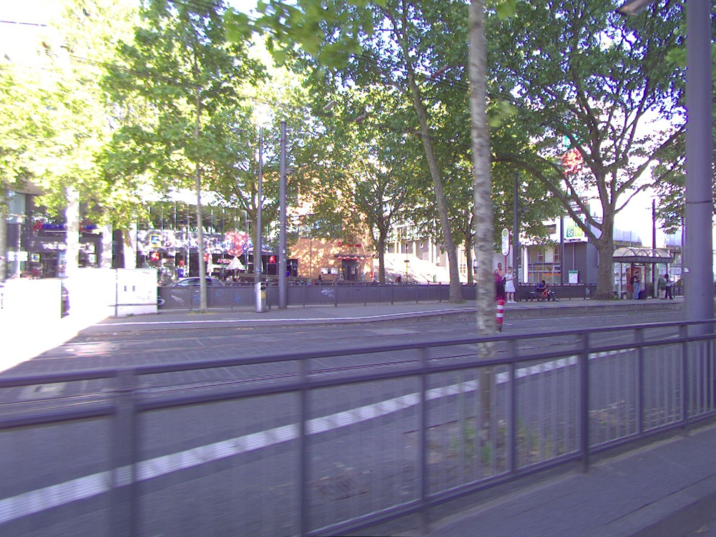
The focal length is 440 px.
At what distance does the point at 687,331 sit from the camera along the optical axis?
3975mm

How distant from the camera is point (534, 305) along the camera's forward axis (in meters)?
17.2

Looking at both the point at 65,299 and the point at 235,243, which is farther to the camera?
the point at 235,243

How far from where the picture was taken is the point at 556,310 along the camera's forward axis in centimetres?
1793

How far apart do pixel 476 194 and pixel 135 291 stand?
1328cm

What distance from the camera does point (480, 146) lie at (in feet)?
11.3

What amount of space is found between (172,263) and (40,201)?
1053 inches

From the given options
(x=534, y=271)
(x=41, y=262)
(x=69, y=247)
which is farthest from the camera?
(x=534, y=271)

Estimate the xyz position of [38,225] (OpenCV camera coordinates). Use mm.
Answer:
(-33955, -4381, 47384)

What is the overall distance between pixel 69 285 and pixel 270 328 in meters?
6.50

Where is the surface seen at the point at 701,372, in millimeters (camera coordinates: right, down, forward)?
(3554, 1036, 4495)

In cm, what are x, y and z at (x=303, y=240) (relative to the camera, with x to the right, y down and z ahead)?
(-750, -367, 6127)

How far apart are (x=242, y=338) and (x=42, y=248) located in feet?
156

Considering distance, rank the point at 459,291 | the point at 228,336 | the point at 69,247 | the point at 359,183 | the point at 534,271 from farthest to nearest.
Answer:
the point at 534,271 → the point at 69,247 → the point at 359,183 → the point at 459,291 → the point at 228,336

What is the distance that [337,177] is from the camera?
34.4m

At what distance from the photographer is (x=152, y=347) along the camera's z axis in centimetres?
860

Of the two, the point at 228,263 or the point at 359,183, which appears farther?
the point at 228,263

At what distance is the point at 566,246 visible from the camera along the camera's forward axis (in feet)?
212

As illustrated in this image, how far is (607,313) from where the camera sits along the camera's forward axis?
16.8m

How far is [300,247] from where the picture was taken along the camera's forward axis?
61.4m

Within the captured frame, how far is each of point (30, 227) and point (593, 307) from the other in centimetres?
5531

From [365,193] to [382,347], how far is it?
88.4 ft
